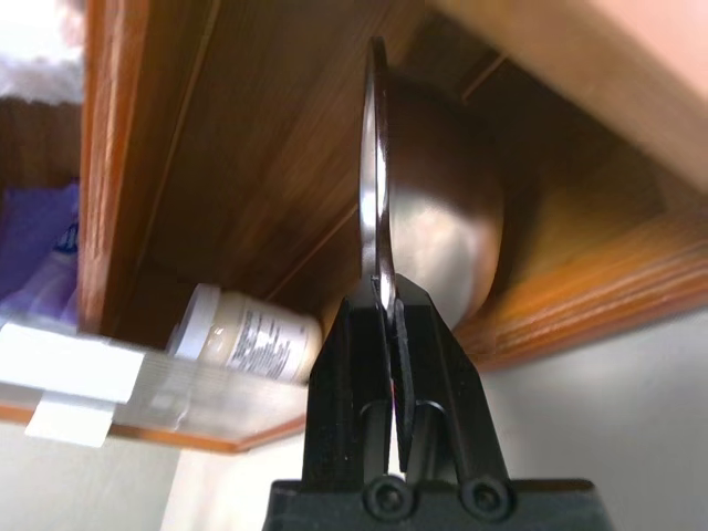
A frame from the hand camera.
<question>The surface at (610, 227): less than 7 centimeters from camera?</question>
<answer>Nope</answer>
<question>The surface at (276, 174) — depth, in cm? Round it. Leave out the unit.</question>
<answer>27</answer>
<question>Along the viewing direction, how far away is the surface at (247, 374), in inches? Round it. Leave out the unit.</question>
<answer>10</answer>
